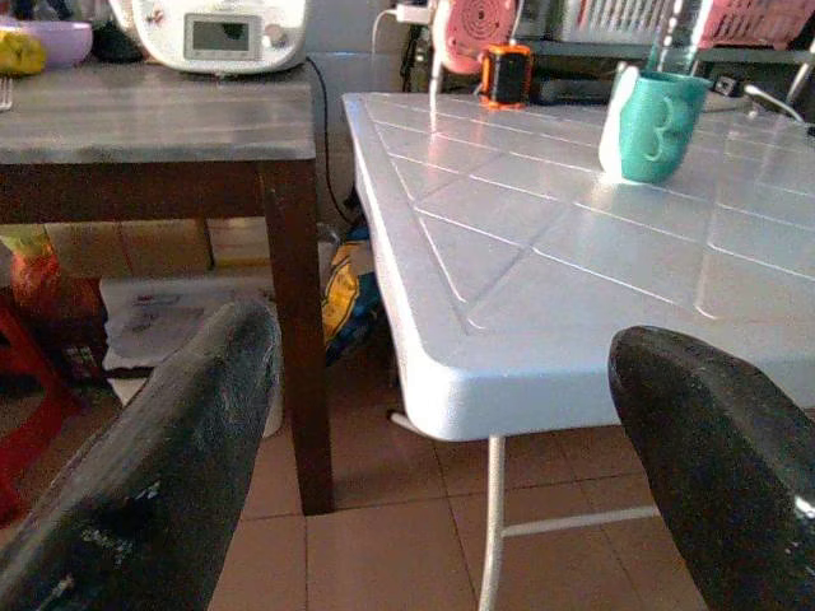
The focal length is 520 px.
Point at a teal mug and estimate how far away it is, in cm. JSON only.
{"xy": [655, 107], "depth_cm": 43.0}
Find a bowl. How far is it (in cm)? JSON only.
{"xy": [66, 41], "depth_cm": 85.6}
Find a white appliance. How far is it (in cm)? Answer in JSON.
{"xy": [217, 37], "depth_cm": 80.4}
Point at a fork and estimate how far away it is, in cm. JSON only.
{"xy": [7, 85], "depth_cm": 73.0}
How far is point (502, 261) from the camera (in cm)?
33.2
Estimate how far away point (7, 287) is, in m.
1.041
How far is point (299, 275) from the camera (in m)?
0.656
